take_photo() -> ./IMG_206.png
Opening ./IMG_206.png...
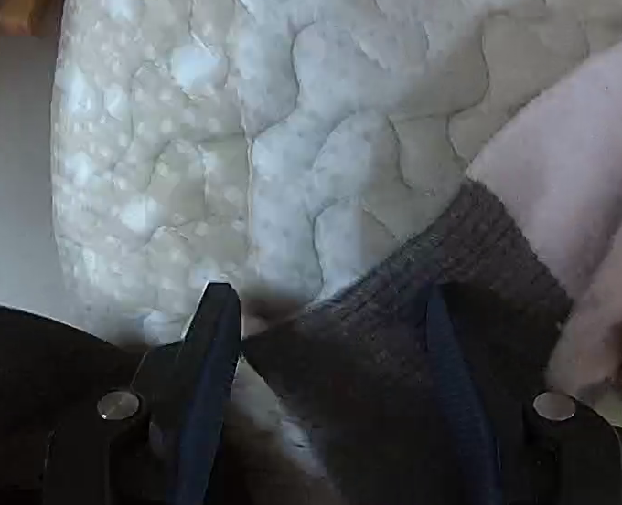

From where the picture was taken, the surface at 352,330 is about 0.12 meters away.
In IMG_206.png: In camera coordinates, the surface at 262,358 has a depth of 0.13 meters.
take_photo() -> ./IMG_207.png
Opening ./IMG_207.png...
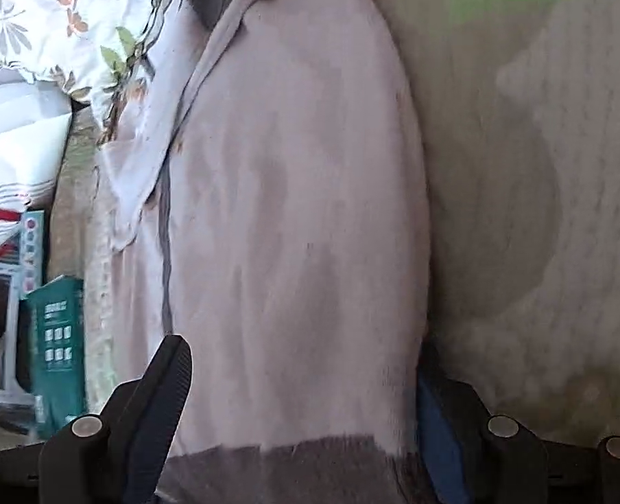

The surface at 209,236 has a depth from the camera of 0.22 meters.
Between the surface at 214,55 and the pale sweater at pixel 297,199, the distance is 0.14 meters.
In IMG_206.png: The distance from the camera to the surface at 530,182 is 0.12 meters.
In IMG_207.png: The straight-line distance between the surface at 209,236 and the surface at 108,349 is 0.40 meters.
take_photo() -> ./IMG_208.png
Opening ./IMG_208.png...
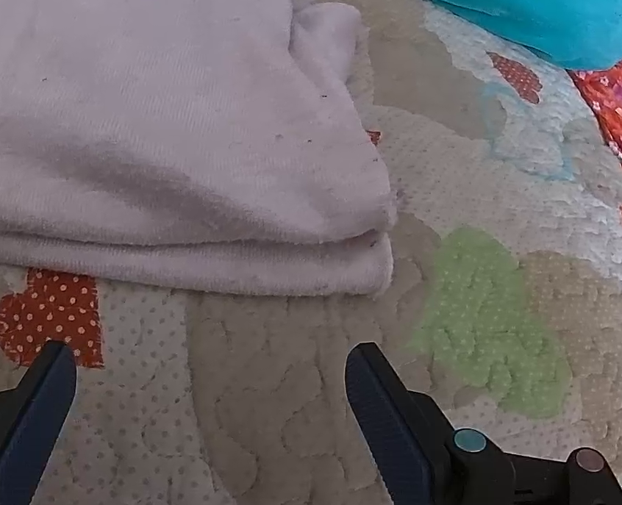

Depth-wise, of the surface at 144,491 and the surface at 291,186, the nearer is the surface at 144,491.
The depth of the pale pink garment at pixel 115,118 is 0.13 meters.
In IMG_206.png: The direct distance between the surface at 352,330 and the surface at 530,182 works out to 0.05 meters.
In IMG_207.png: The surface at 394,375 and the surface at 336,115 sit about 0.09 meters from each other.
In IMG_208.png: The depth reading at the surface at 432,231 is 0.21 meters.
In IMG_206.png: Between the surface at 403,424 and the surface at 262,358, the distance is 0.03 meters.
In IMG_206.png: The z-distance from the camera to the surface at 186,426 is 0.08 meters.
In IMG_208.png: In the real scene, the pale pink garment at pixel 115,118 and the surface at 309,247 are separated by 0.08 meters, point to point.
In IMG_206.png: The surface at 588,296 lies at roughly 0.11 meters from the camera.
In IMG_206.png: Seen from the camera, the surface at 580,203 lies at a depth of 0.12 meters.
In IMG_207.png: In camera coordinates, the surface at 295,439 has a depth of 0.14 meters.
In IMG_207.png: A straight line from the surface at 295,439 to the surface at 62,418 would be 0.72 meters long.
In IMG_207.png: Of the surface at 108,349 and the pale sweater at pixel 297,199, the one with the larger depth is the surface at 108,349.
